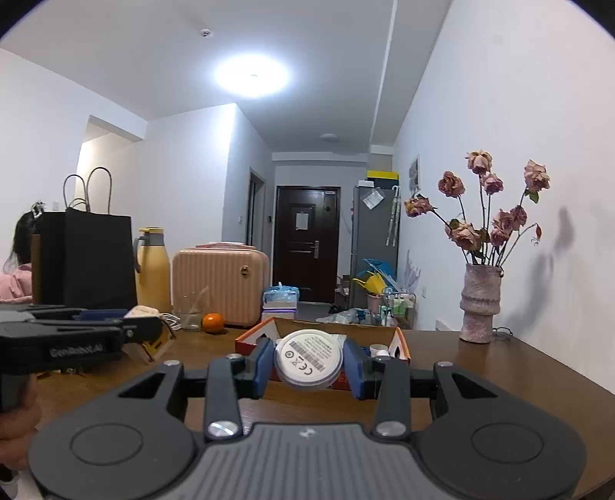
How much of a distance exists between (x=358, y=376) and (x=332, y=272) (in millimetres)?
5108

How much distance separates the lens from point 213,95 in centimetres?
268.7

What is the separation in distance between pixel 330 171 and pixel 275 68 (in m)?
2.910

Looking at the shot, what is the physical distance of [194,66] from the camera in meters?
2.047

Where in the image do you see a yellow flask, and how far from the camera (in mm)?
(153, 269), 879 mm

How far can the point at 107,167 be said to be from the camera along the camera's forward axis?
317.3 cm

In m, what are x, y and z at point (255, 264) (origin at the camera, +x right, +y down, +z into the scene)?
(-0.163, -0.039, 0.845)

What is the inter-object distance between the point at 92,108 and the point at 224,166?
72.51 inches

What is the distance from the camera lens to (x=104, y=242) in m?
0.530

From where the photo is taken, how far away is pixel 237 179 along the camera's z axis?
3.379 meters

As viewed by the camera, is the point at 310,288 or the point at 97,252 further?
the point at 310,288

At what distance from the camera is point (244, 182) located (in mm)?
3662

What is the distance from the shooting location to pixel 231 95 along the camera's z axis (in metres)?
2.724

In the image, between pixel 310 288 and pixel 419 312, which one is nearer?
pixel 419 312

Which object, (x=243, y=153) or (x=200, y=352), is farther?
(x=243, y=153)

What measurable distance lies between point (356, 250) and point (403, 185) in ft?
3.140

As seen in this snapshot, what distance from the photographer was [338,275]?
518.6 cm

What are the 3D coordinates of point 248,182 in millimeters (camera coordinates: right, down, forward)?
(-862, -1340, 3791)
